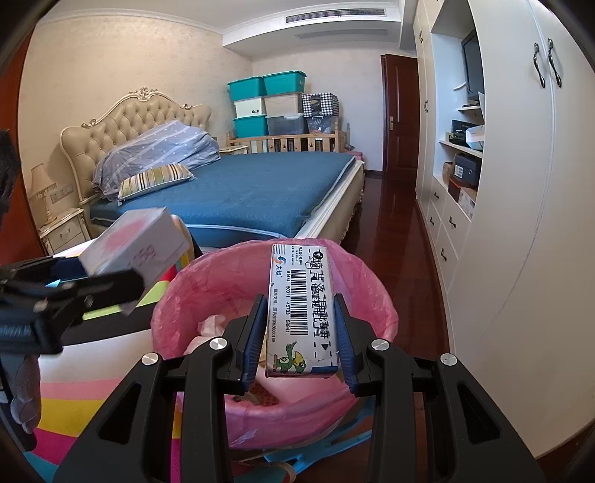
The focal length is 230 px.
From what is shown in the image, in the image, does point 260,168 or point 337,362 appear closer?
point 337,362

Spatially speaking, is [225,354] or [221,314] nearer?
[225,354]

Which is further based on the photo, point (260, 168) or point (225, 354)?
point (260, 168)

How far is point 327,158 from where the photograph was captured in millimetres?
1724

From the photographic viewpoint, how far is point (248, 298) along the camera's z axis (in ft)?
0.993

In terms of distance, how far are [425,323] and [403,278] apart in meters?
0.403

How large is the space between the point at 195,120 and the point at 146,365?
3.131m

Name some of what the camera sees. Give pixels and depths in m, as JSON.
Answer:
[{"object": "blue bed", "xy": [260, 190], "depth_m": 1.023}, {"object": "open pink-lined bin", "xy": [208, 282], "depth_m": 0.266}, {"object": "barcode", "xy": [299, 305], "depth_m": 0.106}, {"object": "white box", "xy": [138, 253], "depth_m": 0.106}]

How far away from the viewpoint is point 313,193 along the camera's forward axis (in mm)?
998

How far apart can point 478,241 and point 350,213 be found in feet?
2.849

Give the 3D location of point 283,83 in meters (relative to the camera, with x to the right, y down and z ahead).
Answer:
(-0.225, -2.251, 2.614)

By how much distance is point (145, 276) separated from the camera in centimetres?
10.9

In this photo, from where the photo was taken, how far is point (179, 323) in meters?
0.195

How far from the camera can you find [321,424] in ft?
0.412

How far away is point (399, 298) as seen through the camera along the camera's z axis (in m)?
1.234

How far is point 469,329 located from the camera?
0.627 m

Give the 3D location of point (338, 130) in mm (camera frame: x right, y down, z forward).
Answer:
(518, -1531, 2769)

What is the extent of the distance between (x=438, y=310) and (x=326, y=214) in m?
0.846
